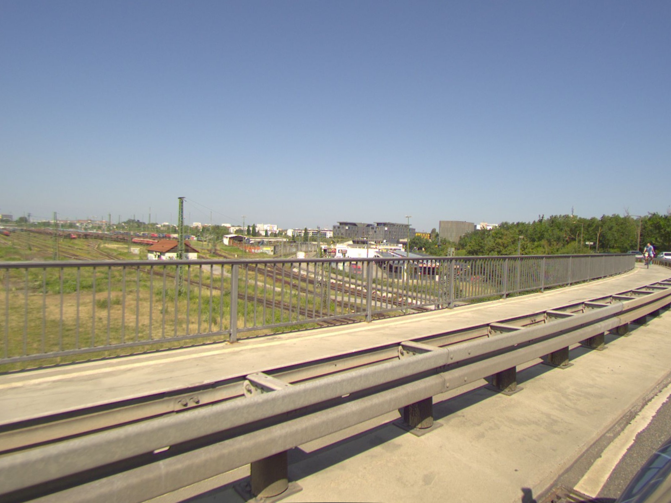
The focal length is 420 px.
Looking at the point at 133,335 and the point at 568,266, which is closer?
the point at 568,266

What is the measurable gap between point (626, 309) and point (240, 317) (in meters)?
44.5

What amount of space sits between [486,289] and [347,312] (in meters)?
45.5

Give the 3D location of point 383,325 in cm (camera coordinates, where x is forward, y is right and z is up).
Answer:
(4831, 559, -820)

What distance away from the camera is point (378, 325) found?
47.7 m

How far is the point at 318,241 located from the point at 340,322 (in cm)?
3067

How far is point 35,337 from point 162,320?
37.2 ft

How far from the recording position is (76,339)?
36355 millimetres

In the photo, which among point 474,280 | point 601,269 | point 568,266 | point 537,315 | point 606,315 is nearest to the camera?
point 606,315

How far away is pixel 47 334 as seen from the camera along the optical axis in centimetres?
3741

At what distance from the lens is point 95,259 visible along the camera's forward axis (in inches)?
160

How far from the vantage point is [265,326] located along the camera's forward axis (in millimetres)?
42644

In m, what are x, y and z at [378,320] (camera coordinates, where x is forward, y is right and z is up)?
(49.57, 5.11, -7.81)

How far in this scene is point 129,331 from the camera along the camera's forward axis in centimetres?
3958

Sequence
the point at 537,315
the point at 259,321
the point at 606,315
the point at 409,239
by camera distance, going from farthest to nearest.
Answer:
1. the point at 409,239
2. the point at 259,321
3. the point at 537,315
4. the point at 606,315

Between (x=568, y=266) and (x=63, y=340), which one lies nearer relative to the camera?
(x=568, y=266)

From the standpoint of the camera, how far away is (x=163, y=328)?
4137cm

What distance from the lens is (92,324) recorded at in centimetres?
4203

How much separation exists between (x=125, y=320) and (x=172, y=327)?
6189mm

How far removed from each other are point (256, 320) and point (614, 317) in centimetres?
4212

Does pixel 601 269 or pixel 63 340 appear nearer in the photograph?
pixel 601 269

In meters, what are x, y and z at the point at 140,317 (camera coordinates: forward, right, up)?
(46.08, -21.58, -7.01)

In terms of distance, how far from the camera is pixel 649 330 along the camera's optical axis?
22.7 ft
